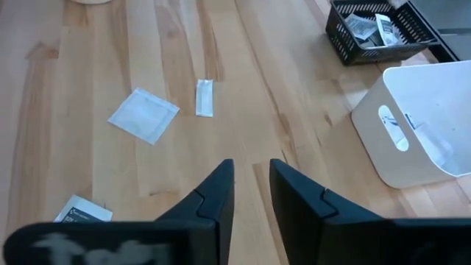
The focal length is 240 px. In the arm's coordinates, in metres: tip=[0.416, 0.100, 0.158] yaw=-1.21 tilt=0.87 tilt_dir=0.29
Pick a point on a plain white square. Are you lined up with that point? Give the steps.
Plain white square: at (144, 114)
Going straight down, the gripper lands at: (231, 225)
Offset right in the image ≈ -0.111 m
Offset up in the image ≈ 0.126 m
Image right, in the arm's axes = (cos(yaw), sin(yaw)) = (cos(-1.21), sin(-1.21)) = (0.353, -0.936)
Image up, in the arm's axes = (-sin(yaw), cos(yaw)) = (0.936, 0.353)
Move = offset right × image right + offset up × image up = -0.111 × (0.353, -0.936) + 0.126 × (0.936, 0.353) = (0.079, 0.148) m
Goal = tip + move = (0.416, 0.100) + (0.079, 0.148) = (0.495, 0.248) m
Distance to move = √(0.079² + 0.148²) = 0.168 m
Lined up (within 0.02 m)? 0.168 ≥ 0.02, so no
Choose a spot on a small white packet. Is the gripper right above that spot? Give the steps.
Small white packet: at (203, 111)
Going straight down, the gripper lands at: (231, 225)
Offset right in the image ≈ -0.039 m
Offset up in the image ≈ 0.138 m
Image right, in the arm's axes = (cos(yaw), sin(yaw)) = (cos(-1.21), sin(-1.21)) = (0.353, -0.936)
Image up, in the arm's axes = (-sin(yaw), cos(yaw)) = (0.936, 0.353)
Move = offset right × image right + offset up × image up = -0.039 × (0.353, -0.936) + 0.138 × (0.936, 0.353) = (0.115, 0.085) m
Goal = tip + move = (0.416, 0.100) + (0.115, 0.085) = (0.531, 0.185) m
Distance to move = √(0.115² + 0.085²) = 0.143 m
Lined up (within 0.02 m)? 0.143 ≥ 0.02, so no
